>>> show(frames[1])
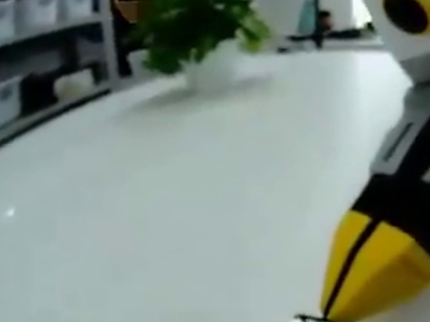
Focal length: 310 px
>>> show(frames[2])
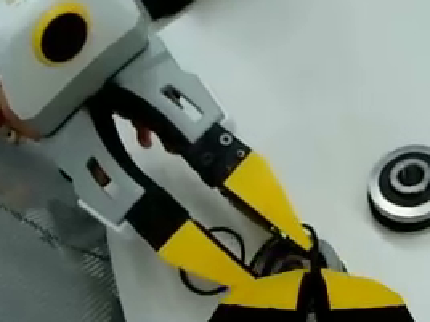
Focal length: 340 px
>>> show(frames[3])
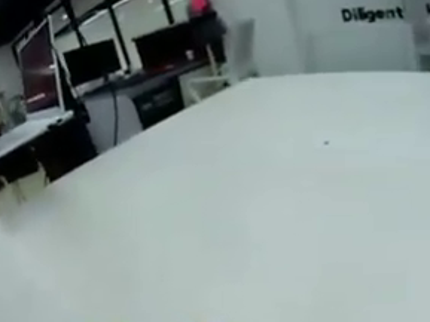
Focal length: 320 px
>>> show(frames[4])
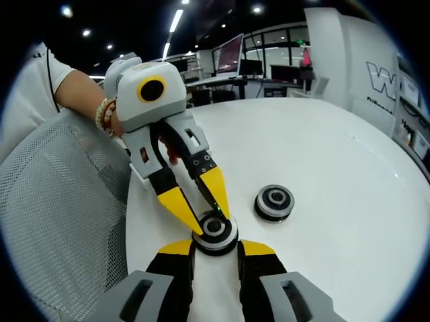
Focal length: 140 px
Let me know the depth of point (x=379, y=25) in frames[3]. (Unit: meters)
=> 0.95
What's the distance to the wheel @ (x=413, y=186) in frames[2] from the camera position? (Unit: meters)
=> 0.13
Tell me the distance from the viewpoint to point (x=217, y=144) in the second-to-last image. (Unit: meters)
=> 0.58
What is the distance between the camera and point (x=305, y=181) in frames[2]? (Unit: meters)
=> 0.19
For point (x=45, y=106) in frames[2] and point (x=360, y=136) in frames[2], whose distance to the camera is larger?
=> point (x=360, y=136) in frames[2]
